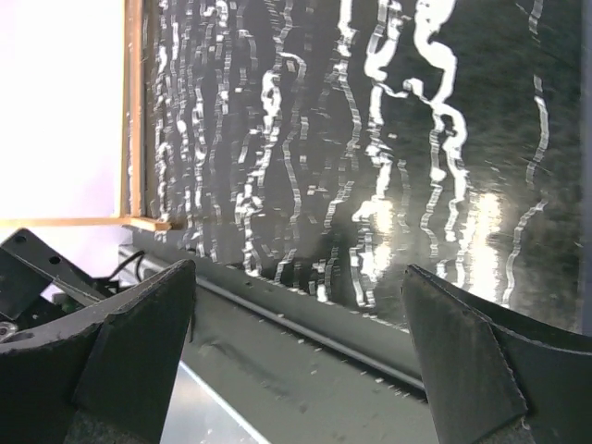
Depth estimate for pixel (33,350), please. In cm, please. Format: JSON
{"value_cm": 6.6}
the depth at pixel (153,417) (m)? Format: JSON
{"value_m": 0.109}
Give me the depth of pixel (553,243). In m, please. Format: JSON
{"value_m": 0.172}
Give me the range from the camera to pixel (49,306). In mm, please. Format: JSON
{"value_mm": 317}
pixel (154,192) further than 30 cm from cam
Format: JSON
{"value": true}
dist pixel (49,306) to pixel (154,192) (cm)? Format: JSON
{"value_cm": 32.2}
